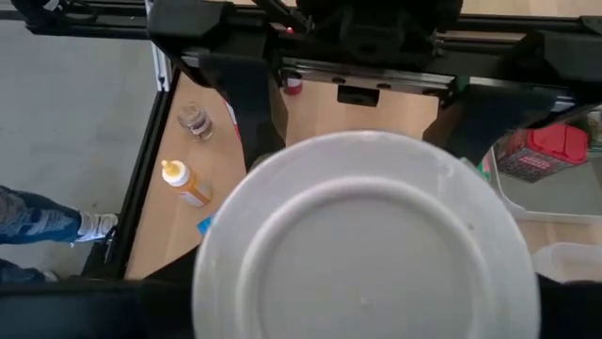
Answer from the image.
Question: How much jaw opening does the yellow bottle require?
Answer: about 1.2 inches

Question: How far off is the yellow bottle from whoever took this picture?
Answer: about 14.6 inches

